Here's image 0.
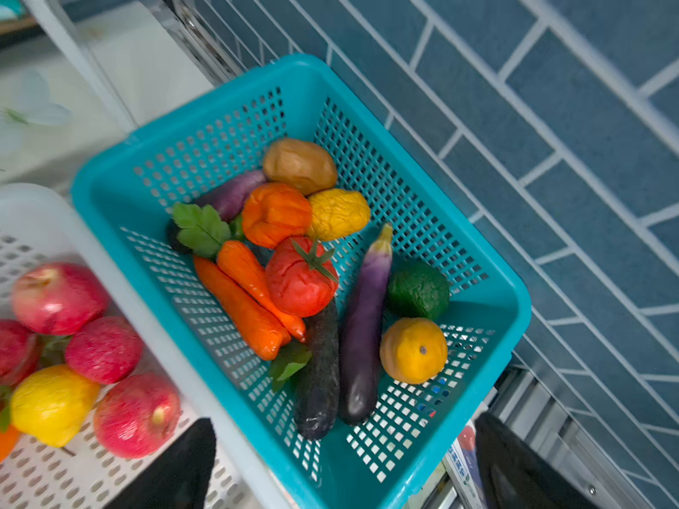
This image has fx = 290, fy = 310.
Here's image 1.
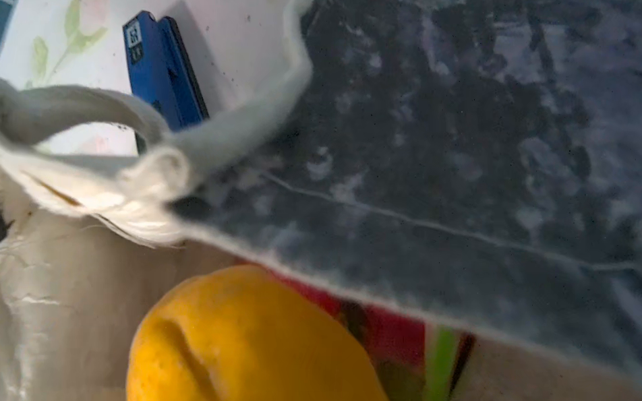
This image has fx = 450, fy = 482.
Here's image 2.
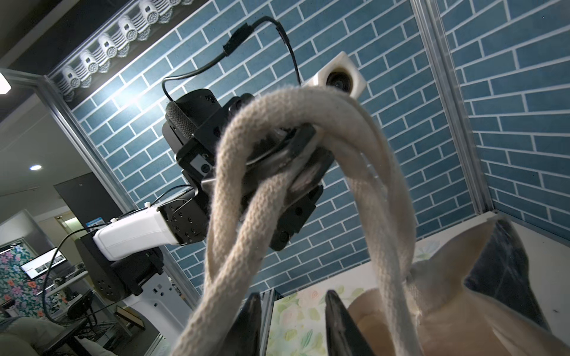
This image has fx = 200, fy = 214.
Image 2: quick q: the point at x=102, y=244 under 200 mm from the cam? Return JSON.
{"result": false}
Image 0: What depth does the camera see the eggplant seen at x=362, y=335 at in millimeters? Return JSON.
{"result_mm": 295}
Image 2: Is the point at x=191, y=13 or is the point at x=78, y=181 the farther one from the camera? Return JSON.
{"result": "point at x=78, y=181"}
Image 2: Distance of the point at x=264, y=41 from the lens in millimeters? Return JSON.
{"result_mm": 546}
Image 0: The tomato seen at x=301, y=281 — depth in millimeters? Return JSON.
{"result_mm": 261}
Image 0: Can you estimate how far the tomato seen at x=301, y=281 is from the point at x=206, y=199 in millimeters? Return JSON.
{"result_mm": 147}
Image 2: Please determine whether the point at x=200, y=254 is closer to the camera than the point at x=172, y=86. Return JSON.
{"result": false}
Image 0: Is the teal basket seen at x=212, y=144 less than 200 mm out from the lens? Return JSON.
{"result": false}
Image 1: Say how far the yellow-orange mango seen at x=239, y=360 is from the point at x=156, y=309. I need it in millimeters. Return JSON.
{"result_mm": 27}
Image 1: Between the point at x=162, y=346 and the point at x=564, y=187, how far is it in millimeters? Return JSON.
{"result_mm": 85}
